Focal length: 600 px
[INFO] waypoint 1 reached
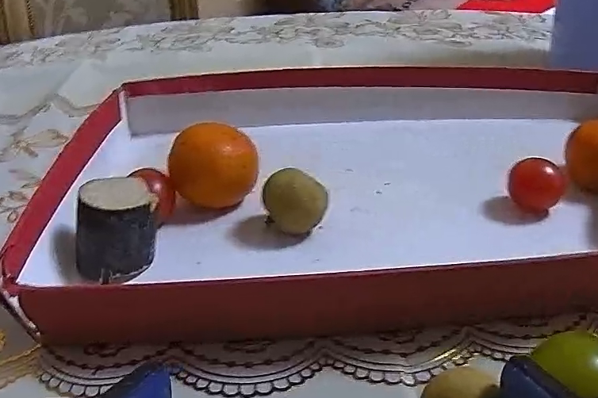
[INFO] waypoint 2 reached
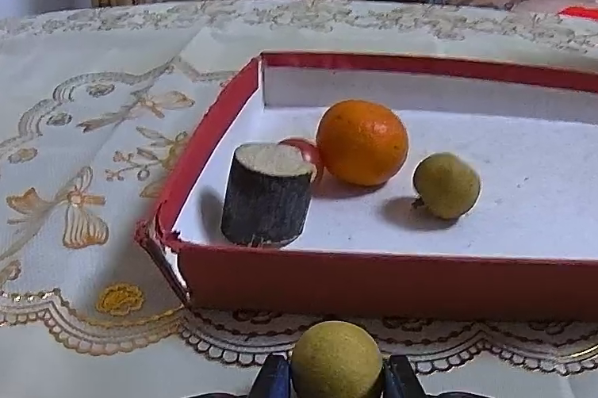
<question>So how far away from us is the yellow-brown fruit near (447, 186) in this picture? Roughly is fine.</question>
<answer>25 centimeters</answer>
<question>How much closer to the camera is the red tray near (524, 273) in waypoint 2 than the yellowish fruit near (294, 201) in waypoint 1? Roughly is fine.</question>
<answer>6 centimeters</answer>
